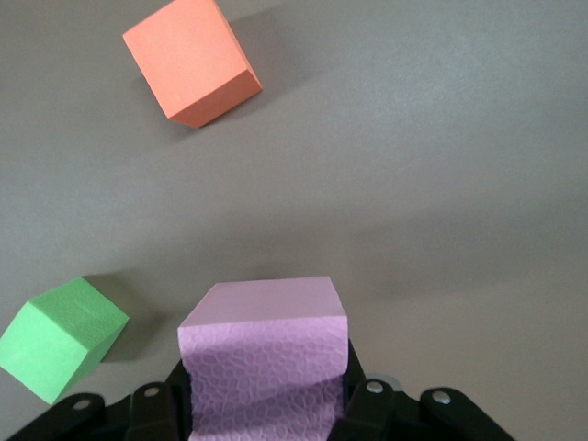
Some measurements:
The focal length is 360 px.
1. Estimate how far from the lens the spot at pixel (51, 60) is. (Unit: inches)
The spot at pixel (51, 60) lies at roughly 11.5 in from the camera.
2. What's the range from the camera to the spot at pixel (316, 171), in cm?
The spot at pixel (316, 171) lies at roughly 28.6 cm from the camera.
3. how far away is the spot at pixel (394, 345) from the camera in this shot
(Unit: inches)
Relative to the camera, the spot at pixel (394, 345) sits at a depth of 11.8 in.
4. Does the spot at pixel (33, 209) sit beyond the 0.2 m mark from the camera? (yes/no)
yes
